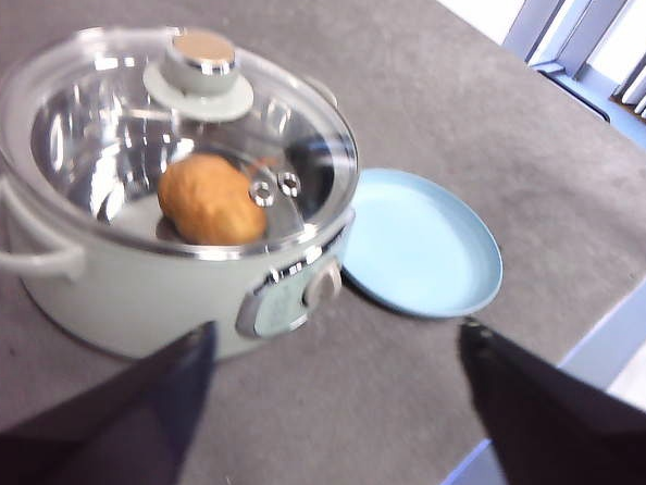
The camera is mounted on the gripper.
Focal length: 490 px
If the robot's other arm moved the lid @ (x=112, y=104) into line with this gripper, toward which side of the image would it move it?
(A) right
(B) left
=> (A) right
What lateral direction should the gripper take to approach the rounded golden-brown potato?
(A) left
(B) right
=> (A) left
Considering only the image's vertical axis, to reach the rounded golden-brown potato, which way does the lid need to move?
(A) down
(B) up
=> (A) down
